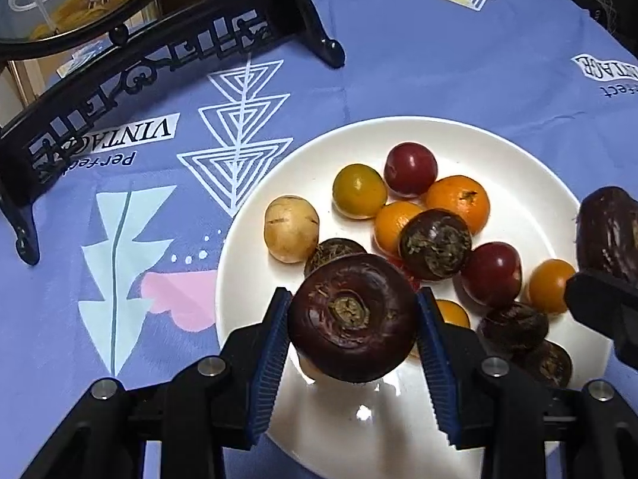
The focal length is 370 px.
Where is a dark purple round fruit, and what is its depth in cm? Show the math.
Pixel: (351, 317)
Opposite edges: (311, 273), (400, 362)
Apparent size = √((400 − 311)² + (362 − 273)²) = 126 px
True size ≈ 3.9 cm
Depth = focal length × true size ÷ apparent size = 370 × 3.9 ÷ 126 = 11.5 cm
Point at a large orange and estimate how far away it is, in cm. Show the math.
Pixel: (460, 196)
Opposite edges: (433, 184), (488, 216)
Apparent size = √((488 − 433)² + (216 − 184)²) = 64 px
True size ≈ 4.2 cm
Depth = focal length × true size ÷ apparent size = 370 × 4.2 ÷ 64 = 24.3 cm
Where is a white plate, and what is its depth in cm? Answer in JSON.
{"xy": [371, 437], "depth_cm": 17.9}
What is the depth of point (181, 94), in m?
0.351
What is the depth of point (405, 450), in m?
0.173
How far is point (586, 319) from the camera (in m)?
0.086
